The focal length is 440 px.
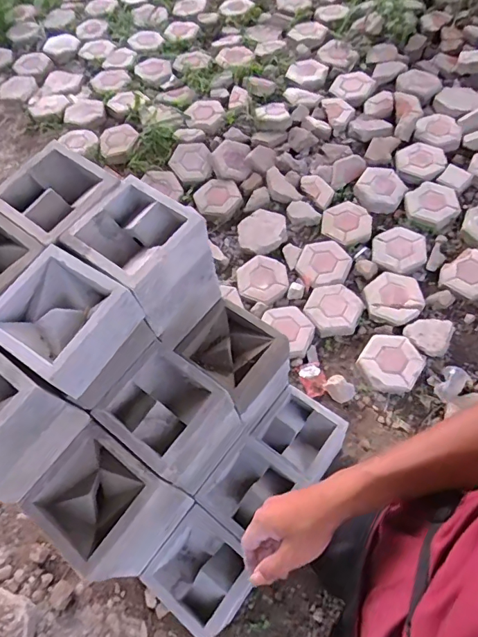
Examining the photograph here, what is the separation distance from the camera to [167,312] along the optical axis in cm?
92.4

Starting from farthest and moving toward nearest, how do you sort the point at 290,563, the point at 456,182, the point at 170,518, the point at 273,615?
the point at 456,182 → the point at 273,615 → the point at 170,518 → the point at 290,563

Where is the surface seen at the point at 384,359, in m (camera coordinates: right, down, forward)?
(0.504, 0.143, 1.536)

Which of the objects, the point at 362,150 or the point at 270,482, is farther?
the point at 362,150

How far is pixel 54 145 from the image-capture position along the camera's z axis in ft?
3.051

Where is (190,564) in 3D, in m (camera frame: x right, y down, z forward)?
(-0.114, 0.585, 1.051)

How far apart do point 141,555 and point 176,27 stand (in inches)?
103.54

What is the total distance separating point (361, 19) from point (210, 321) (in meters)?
2.105

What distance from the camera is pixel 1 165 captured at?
213.4 centimetres

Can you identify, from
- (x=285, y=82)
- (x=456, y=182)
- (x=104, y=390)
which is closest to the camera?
(x=104, y=390)

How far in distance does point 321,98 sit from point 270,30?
24.43 inches

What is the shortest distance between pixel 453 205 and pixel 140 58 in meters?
1.743

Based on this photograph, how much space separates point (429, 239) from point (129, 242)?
1373 mm

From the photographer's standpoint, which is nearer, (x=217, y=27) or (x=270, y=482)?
(x=270, y=482)

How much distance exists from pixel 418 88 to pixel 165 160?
4.210 ft

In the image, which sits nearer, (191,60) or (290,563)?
(290,563)

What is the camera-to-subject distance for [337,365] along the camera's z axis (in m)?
1.578

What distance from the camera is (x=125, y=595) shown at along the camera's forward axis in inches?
53.20

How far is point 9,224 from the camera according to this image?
86.4 cm

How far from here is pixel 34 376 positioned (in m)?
0.719

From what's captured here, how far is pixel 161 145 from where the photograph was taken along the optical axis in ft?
6.635

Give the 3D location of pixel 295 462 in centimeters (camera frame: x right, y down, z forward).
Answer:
(15.1, 38.5, 118.0)

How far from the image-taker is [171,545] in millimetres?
1025
